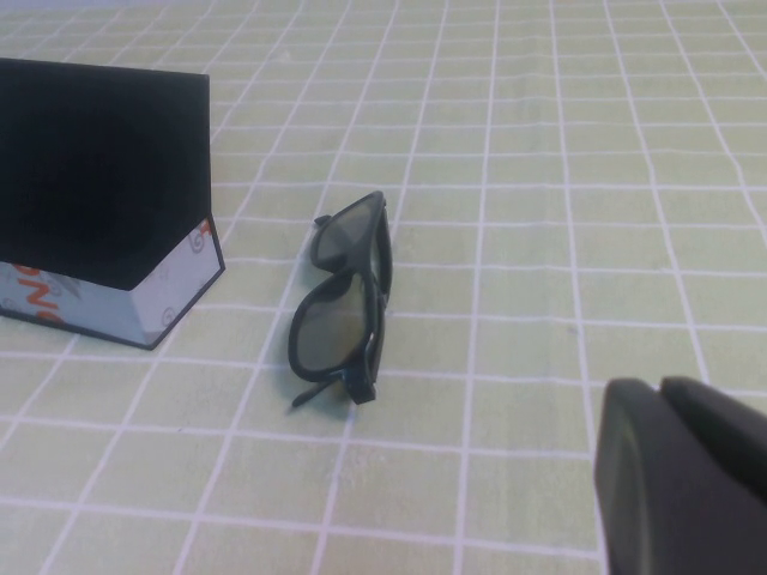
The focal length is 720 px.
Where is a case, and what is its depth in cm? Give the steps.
Location: (101, 180)
Endpoints: (112, 67), (112, 340)
Span in pixels = 340 − 67 = 273 px
Actual span ≈ 13.7 cm
Depth = focal length × actual span ÷ span in pixels = 720 × 13.7 ÷ 273 = 36.1 cm
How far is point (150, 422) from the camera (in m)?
0.318
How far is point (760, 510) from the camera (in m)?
0.078
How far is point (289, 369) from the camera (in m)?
0.337
